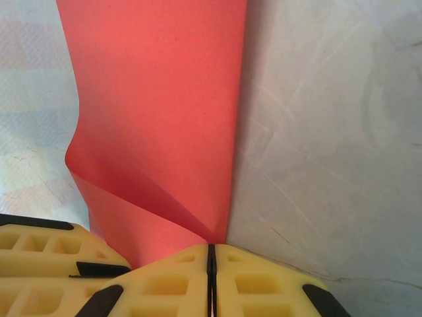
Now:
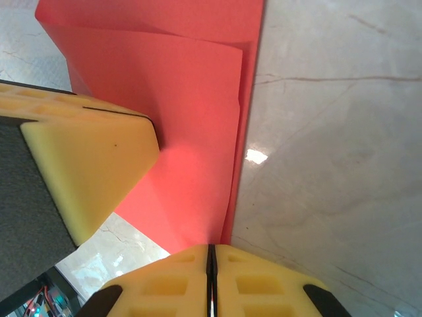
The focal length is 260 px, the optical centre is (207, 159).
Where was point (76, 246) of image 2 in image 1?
moved
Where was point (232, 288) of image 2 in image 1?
on the gripper
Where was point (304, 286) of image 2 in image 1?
on the gripper
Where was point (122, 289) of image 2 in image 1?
on the gripper
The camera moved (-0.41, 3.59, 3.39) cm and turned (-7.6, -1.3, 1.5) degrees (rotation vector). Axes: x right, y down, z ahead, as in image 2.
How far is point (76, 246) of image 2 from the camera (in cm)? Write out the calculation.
In image 1: it moved, so can't triangulate
Estimated depth ~ 7.0 cm
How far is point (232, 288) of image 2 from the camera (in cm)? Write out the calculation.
In image 1: it moves with the camera, so can't triangulate
Estimated depth ~ 6.2 cm
